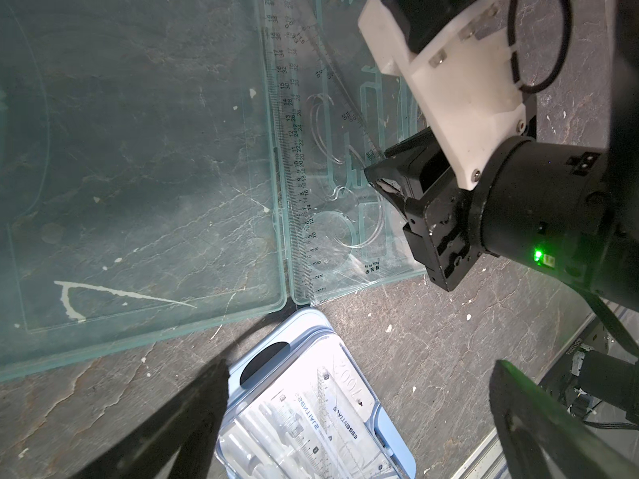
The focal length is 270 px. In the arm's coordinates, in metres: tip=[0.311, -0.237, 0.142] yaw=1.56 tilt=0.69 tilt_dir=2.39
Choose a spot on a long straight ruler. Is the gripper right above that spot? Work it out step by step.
Long straight ruler: pixel (297, 165)
Where the gripper would land: (280, 302)
Gap right in the picture ~ 0.011 m
Gap up in the picture ~ 0.098 m
Picture right, in the arm's axes = (cos(yaw), sin(yaw)) = (cos(1.56), sin(1.56)) = (0.011, 1.000)
Picture up, in the arm's axes = (-sin(yaw), cos(yaw)) = (-1.000, 0.011)
Move = gap right * picture right + gap up * picture up = 0.011 * (0.011, 1.000) + 0.098 * (-1.000, 0.011) = (-0.098, 0.012) m
Target = tip + move = (0.311, -0.237) + (-0.098, 0.012) = (0.213, -0.225) m
Distance to move = sqrt((-0.098)**2 + 0.012**2) = 0.099 m
Lined up (within 0.02 m)? 0.099 >= 0.02, so no
